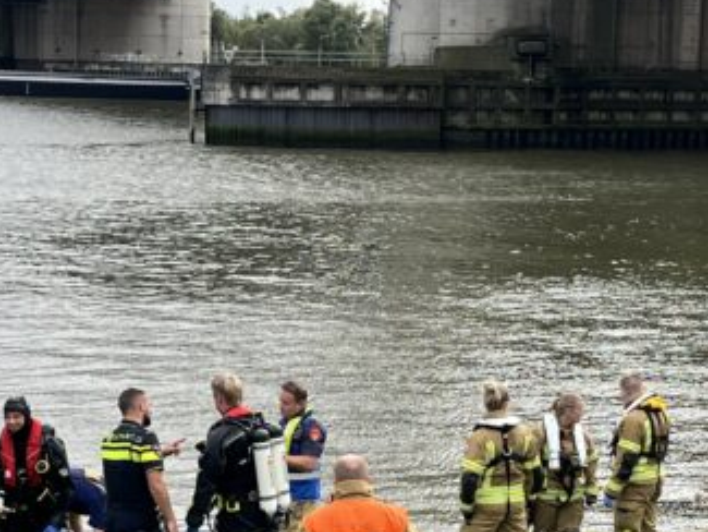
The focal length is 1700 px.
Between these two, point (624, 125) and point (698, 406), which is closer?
point (698, 406)

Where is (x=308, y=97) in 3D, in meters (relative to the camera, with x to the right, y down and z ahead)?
(-1.84, -6.78, 68.90)

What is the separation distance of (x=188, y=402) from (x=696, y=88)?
57510 millimetres

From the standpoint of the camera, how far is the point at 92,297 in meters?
29.5

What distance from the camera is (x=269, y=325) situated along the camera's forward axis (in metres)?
26.7

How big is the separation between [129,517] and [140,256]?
24.8 metres

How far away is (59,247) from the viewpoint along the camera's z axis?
120 feet

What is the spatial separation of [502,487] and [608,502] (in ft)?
11.5

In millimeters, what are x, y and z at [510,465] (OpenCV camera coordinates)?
(1047, 1331, 11323)

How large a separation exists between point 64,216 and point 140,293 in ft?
45.3

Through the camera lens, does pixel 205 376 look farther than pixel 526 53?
No

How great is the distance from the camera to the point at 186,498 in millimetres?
16734

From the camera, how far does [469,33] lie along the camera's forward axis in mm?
71213

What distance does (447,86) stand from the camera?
6913cm

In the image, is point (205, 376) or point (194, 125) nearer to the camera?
point (205, 376)

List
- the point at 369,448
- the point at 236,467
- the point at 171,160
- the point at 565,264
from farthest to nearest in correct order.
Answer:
the point at 171,160 → the point at 565,264 → the point at 369,448 → the point at 236,467

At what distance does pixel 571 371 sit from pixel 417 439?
15.6 ft

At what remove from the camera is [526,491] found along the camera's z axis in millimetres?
11494

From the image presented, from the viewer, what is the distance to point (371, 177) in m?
55.0

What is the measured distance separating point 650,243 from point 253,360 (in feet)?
55.8

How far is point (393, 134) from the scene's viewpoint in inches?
2694

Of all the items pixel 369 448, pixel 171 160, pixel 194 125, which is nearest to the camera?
pixel 369 448

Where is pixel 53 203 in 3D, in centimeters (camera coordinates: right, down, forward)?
(-821, -169, 4671)
